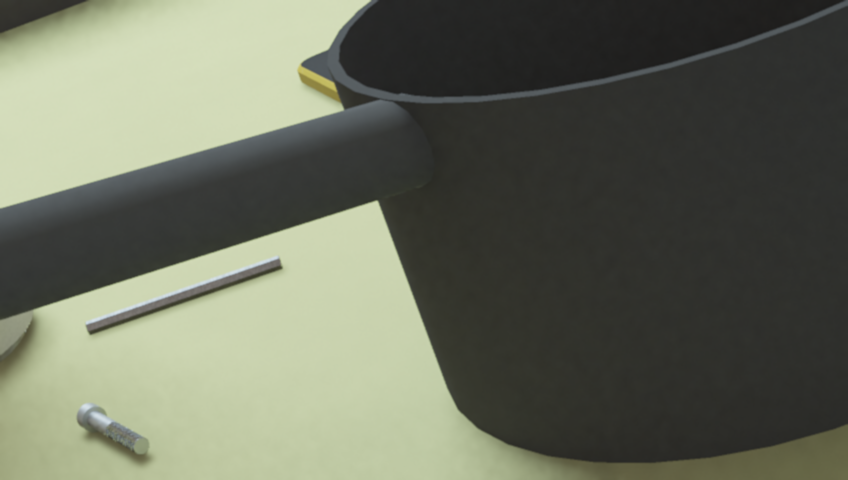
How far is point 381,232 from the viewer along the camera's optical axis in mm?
634

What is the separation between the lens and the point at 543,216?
428 millimetres

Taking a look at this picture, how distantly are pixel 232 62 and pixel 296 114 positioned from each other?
112 mm

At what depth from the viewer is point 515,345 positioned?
454 mm

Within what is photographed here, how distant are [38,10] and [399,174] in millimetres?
698

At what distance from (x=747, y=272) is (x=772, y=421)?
0.038 metres

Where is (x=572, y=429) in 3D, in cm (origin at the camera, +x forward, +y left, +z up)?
(45.6, -3.5, -4.5)

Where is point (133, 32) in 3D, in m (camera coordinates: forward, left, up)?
(0.993, 0.149, 0.107)

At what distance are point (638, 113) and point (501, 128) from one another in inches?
1.23

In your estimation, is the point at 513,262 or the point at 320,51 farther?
the point at 320,51

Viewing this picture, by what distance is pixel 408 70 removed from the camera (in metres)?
0.534

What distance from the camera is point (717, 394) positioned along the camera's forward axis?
0.436 meters

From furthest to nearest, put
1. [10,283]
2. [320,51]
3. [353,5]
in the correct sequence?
1. [353,5]
2. [320,51]
3. [10,283]

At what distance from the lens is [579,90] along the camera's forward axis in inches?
16.10

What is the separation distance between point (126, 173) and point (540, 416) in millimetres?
119

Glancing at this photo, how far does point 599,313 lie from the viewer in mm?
434

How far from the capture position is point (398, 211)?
0.467 m

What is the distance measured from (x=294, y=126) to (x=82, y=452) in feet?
0.531

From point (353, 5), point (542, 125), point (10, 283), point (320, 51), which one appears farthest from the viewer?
point (353, 5)

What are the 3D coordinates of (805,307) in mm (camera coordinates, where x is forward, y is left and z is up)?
(426, -84, -15)

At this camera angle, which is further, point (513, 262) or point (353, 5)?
point (353, 5)

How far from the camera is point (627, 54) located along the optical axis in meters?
0.573

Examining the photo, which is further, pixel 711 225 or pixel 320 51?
pixel 320 51
